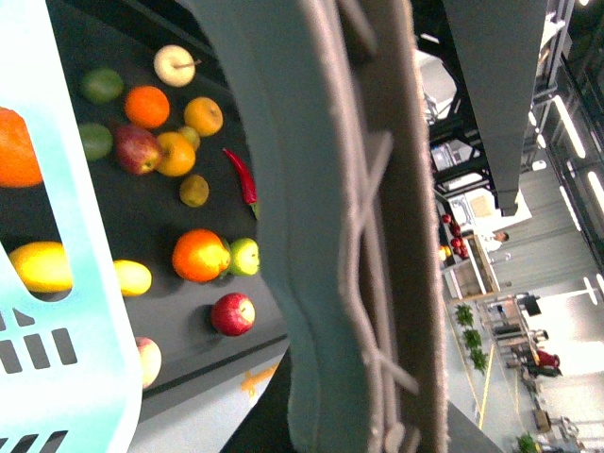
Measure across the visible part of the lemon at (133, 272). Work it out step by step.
True size ≈ 5.0 cm
Edges: (130, 260), (139, 295)
Size in the image = sqrt((139 - 130)^2 + (295 - 260)^2) = 36 px
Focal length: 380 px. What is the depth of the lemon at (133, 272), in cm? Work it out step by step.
Distance from the camera = focal length * true size / size in the image = 380 * 5.0 / 36 = 52.8 cm
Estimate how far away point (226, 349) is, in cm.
69.0
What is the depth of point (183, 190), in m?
0.702
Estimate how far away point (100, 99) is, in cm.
58.9
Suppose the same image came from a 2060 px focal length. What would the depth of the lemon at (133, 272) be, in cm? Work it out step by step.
Distance from the camera = focal length * true size / size in the image = 2060 * 5.0 / 36 = 286.1 cm
